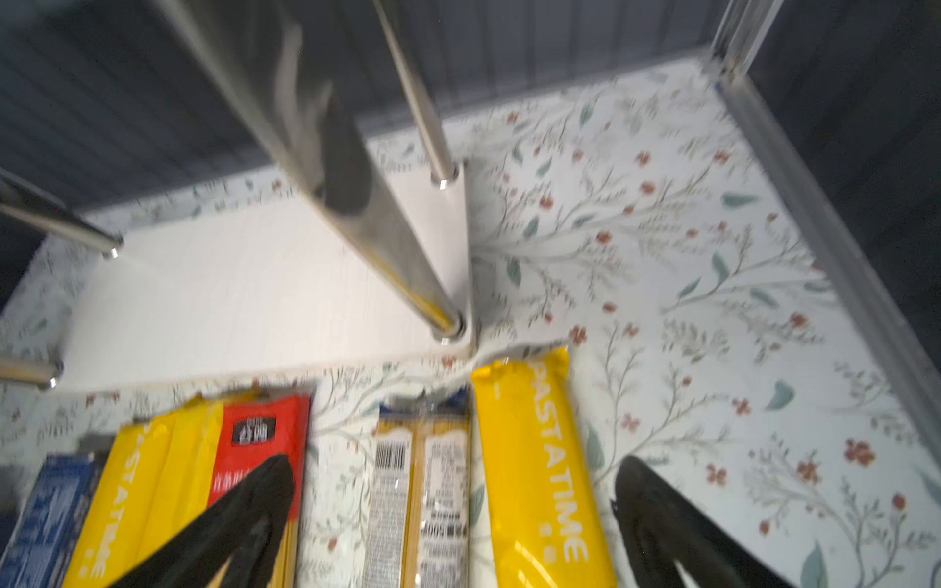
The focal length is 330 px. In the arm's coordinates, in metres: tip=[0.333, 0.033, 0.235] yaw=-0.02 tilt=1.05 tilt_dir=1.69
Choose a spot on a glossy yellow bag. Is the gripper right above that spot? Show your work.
Glossy yellow bag: pixel (534, 458)
Where the gripper would land: (516, 501)
Error right in the image ~ 0.016 m
Error up in the image ~ 0.026 m
Image right, in the arm's axes = (cos(yaw), sin(yaw)) = (cos(-0.02), sin(-0.02)) = (1.000, -0.020)
Image up, in the arm's axes = (-sin(yaw), cos(yaw)) = (0.020, 1.000)
Move = error right * image right + error up * image up = 0.016 * (1.000, -0.020) + 0.026 * (0.020, 1.000) = (0.017, 0.026) m
New position = tip + move = (0.333, 0.033) + (0.017, 0.026) = (0.350, 0.059) m
Length of the move = sqrt(0.017**2 + 0.026**2) = 0.031 m
Lined up (within 0.02 m)? 0.031 >= 0.02, so no
